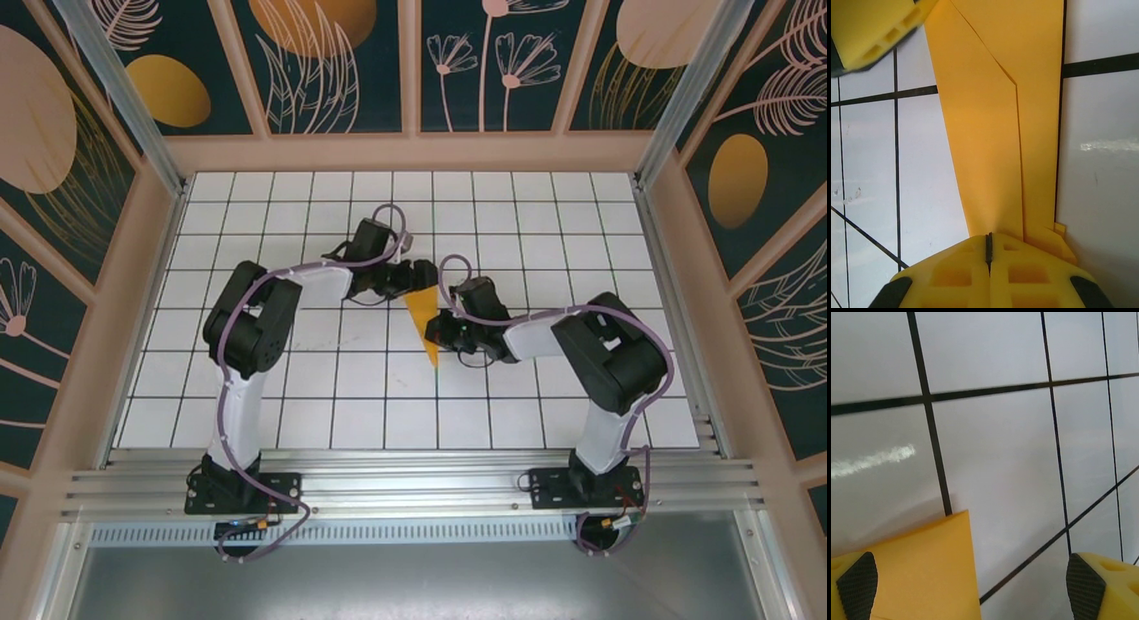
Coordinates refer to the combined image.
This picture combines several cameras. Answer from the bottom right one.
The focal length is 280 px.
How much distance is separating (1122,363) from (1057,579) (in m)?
0.216

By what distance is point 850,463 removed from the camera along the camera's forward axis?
0.304 feet

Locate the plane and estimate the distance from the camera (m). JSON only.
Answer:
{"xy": [927, 574], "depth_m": 0.114}

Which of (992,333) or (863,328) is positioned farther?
(992,333)

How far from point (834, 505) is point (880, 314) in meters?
0.069

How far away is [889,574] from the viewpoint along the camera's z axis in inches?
4.00

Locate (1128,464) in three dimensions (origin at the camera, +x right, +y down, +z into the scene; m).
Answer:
(0.148, -0.001, 0.301)

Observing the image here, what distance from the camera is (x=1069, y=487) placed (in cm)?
20.6

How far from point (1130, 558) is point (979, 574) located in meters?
0.236

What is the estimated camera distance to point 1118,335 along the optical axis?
27.6 centimetres

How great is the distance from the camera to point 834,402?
88mm

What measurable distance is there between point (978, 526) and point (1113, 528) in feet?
0.602

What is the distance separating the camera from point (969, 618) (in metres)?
0.133

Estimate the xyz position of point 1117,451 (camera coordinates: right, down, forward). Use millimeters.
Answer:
(126, -14, 277)

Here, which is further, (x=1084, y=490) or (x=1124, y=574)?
(x=1084, y=490)

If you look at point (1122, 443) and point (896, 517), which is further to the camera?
point (1122, 443)

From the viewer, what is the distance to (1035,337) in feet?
0.564

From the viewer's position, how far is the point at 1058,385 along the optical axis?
193mm
